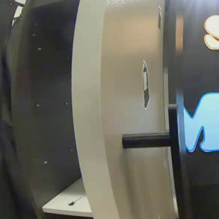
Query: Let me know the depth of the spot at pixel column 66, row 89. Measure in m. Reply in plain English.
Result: From the lens, the spot at pixel column 66, row 89 is about 0.782 metres away.
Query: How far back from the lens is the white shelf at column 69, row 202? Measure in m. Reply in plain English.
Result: Measured from the camera, the white shelf at column 69, row 202 is 0.584 metres away.
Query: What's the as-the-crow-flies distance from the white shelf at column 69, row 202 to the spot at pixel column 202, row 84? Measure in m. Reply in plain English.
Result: As the crow flies, the white shelf at column 69, row 202 to the spot at pixel column 202, row 84 is 0.756 metres.
